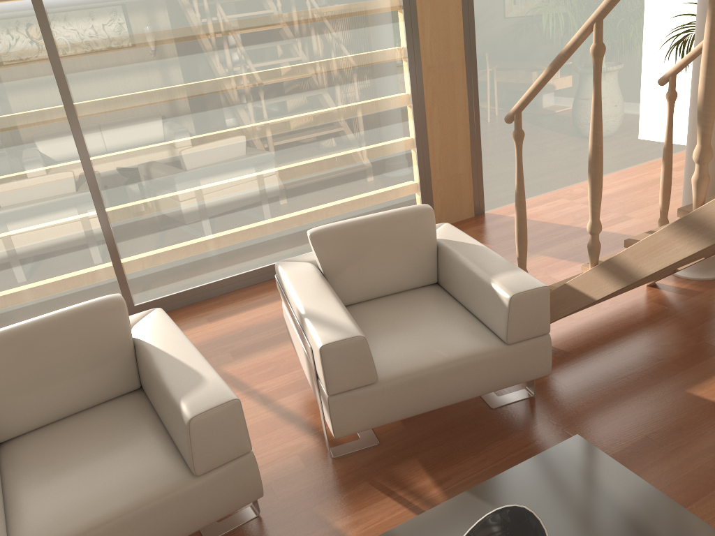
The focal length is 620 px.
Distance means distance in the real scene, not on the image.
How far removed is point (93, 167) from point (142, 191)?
0.30m

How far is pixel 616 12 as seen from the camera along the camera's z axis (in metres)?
4.85

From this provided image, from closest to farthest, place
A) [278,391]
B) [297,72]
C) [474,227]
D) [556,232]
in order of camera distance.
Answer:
[278,391]
[297,72]
[556,232]
[474,227]

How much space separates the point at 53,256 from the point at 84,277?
0.21 metres

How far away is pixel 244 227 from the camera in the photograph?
13.0ft

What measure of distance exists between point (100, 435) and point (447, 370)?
121cm

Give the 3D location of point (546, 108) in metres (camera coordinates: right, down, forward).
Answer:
(1.47, -1.24, 4.81)

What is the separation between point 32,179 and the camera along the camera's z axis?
3361mm

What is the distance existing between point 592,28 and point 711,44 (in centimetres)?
45

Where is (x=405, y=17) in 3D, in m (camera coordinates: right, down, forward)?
(0.31, -1.64, 4.04)

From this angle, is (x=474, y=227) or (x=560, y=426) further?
(x=474, y=227)

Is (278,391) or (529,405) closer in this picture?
(529,405)

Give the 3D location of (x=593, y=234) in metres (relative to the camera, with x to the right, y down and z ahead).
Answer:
(0.90, -0.13, 2.36)

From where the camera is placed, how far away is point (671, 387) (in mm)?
2541

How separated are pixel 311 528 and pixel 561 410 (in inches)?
43.5

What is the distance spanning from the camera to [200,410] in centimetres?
181

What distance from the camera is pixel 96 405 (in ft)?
7.38

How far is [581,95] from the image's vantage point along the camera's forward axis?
494 cm

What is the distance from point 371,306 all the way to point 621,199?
2873 millimetres

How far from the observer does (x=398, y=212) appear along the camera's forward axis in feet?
9.05

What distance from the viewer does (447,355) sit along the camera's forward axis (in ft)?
7.45

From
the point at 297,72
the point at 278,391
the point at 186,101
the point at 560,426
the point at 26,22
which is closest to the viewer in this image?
the point at 560,426
